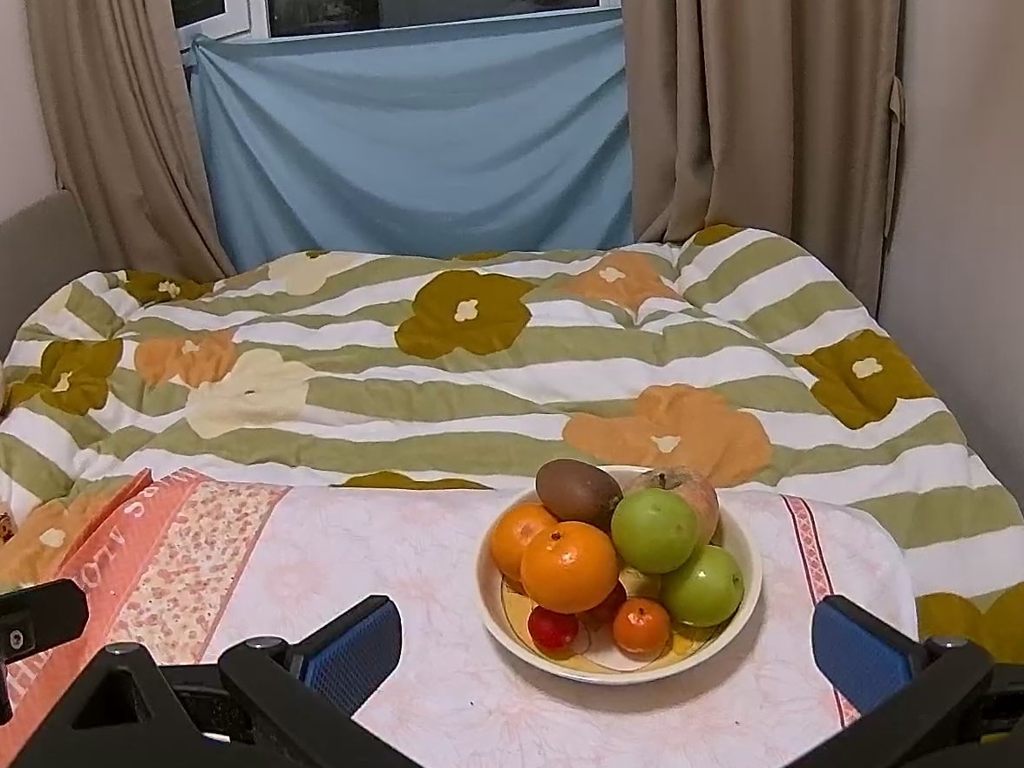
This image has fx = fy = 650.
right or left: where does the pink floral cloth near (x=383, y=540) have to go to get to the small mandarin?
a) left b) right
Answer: b)
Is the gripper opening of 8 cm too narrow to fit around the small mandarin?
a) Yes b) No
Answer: b)
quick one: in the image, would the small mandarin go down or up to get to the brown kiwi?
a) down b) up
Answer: b)
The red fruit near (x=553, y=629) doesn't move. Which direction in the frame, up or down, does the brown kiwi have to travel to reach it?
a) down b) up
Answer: a)
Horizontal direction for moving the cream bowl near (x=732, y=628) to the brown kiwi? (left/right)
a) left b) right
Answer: a)
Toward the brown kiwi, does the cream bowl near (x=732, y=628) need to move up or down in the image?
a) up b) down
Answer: a)
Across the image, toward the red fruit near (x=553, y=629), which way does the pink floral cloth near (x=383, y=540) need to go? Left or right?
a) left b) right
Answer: b)
